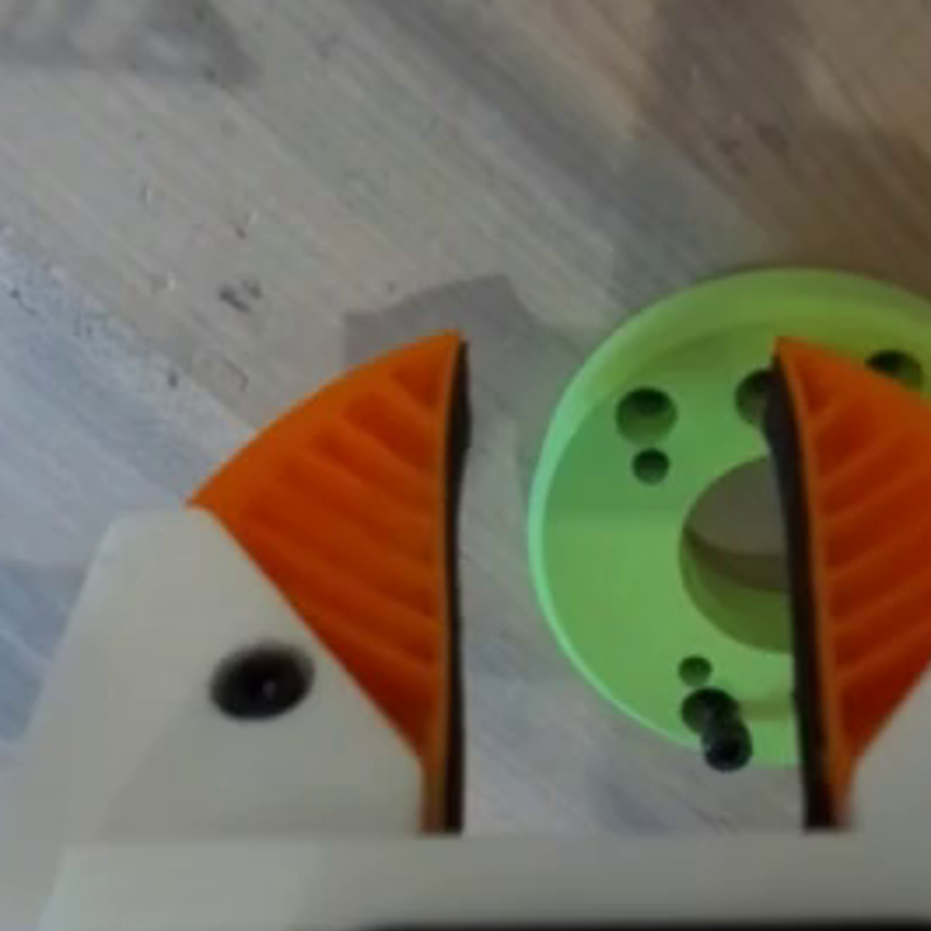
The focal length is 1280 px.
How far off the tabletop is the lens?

Around 204 mm.

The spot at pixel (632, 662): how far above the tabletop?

Around 20 mm.

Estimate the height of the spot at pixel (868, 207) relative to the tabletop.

Around 0 mm.

